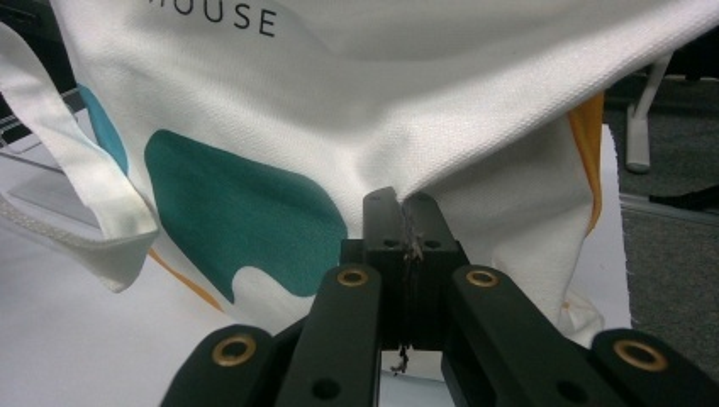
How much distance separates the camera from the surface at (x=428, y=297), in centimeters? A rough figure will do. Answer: 8 cm
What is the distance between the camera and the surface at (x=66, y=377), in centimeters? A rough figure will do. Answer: 26 cm
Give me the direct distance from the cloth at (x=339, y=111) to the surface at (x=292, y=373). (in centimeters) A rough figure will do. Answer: 10 cm
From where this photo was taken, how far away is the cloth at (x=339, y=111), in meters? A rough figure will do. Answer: 0.14 m
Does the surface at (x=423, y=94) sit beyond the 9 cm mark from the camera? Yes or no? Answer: yes
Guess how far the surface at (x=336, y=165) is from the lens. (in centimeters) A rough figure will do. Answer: 14 cm
